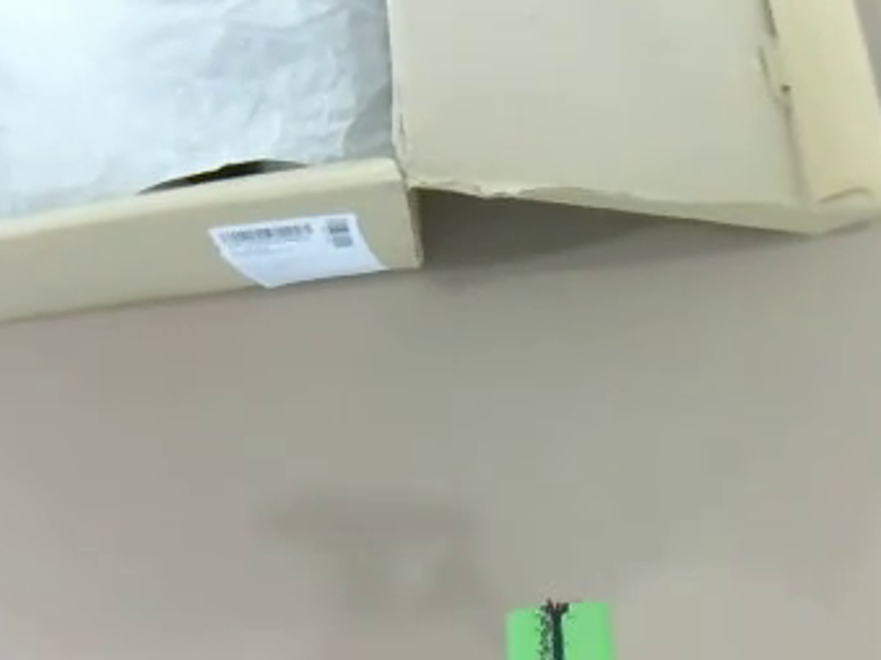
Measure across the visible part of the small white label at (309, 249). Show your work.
Real size ≈ 5.3 cm
Endpoints: (225, 259), (367, 243)
Size in the image = sqrt((367 - 225)^2 + (259 - 243)^2) = 143 px
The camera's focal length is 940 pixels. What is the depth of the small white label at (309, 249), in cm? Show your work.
Depth = focal length * real size / size in the image = 940 * 5.3 / 143 = 34.8 cm
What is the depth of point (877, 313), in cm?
40.5
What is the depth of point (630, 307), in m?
0.40
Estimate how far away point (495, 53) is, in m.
0.31
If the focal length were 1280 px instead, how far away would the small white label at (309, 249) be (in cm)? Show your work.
Depth = focal length * real size / size in the image = 1280 * 5.3 / 143 = 47.4 cm
